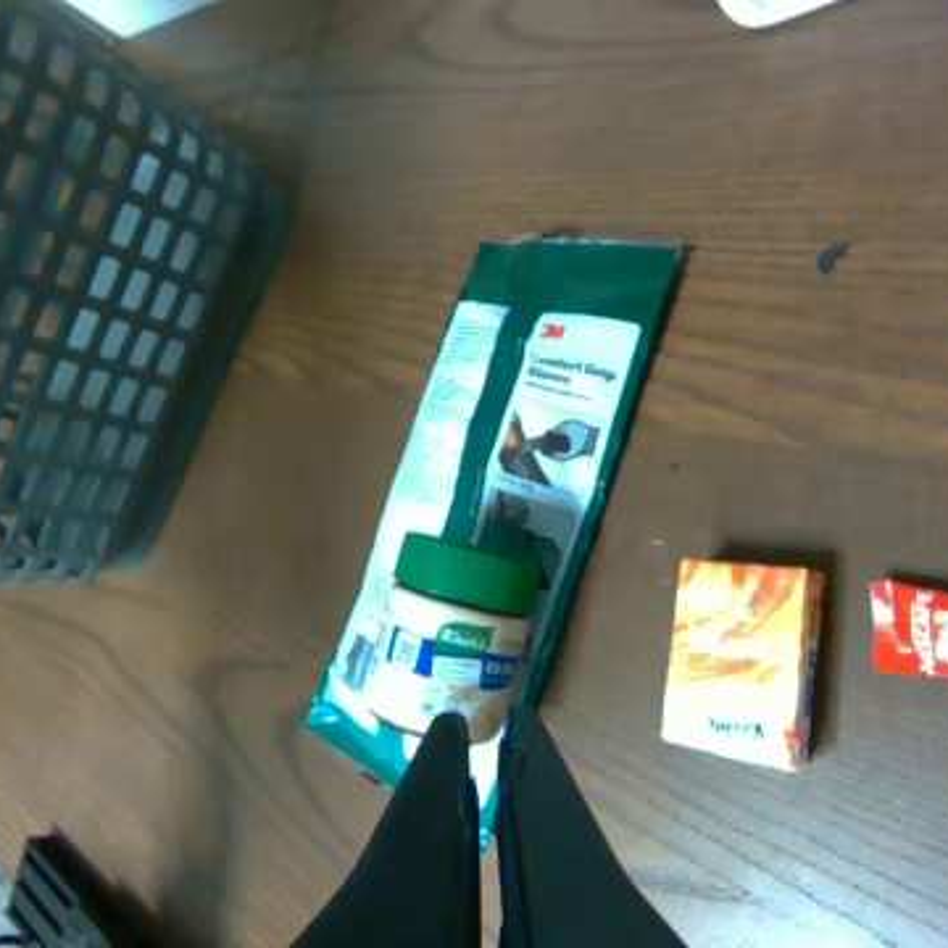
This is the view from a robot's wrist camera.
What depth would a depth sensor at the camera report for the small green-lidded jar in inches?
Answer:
around 14.5 inches
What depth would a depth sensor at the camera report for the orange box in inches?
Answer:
around 12.8 inches
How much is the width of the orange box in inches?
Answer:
around 2.1 inches
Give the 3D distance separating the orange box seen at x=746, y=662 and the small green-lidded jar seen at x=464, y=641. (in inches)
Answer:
around 4.6 inches
